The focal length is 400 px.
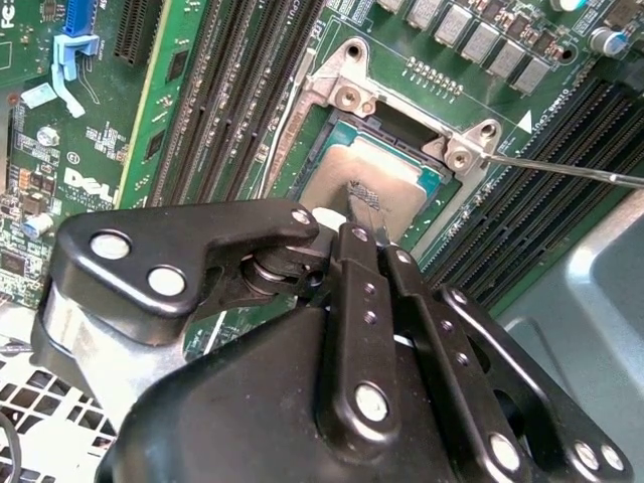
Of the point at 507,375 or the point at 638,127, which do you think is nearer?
the point at 507,375

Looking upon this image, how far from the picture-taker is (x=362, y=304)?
0.086m

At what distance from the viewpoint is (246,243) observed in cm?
9.5

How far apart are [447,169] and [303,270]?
0.072 m

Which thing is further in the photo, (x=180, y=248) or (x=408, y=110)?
(x=408, y=110)

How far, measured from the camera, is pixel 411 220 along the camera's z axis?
15.6 cm

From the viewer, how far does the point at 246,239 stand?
0.310 feet

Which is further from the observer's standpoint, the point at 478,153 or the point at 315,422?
the point at 478,153

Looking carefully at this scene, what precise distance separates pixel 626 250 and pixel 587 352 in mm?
43

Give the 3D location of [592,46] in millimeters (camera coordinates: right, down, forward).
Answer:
(86, -61, 125)

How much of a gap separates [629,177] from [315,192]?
9.6 cm

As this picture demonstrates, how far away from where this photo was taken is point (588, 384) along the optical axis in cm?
13.8

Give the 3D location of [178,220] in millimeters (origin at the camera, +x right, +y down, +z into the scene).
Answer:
(-30, -4, 85)

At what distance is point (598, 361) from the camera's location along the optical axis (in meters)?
0.138

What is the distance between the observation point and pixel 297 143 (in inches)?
5.93

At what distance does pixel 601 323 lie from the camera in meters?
0.144

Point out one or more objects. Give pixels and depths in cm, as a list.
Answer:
- locking lever [562, 170]: 10.8 cm
- cpu [395, 176]: 14.7 cm

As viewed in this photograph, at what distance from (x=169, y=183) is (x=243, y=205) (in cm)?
7.0
